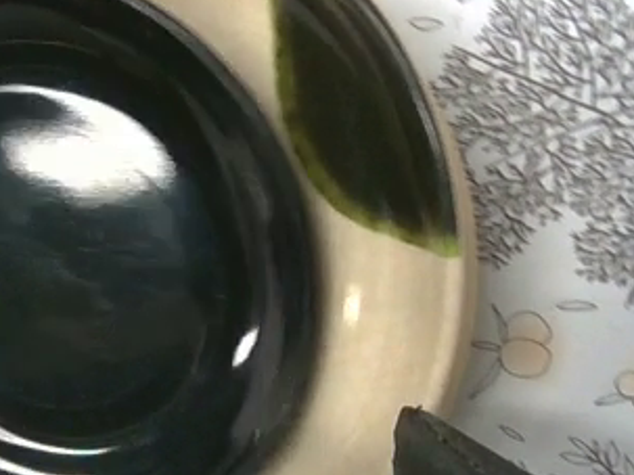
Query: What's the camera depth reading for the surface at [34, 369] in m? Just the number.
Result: 0.210
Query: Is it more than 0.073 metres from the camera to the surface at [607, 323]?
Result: Yes
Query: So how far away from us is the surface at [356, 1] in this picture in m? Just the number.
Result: 0.160
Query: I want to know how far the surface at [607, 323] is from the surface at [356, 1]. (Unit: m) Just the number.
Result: 0.084
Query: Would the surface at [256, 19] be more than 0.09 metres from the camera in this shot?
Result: Yes
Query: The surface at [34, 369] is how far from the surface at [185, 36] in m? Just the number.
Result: 0.098
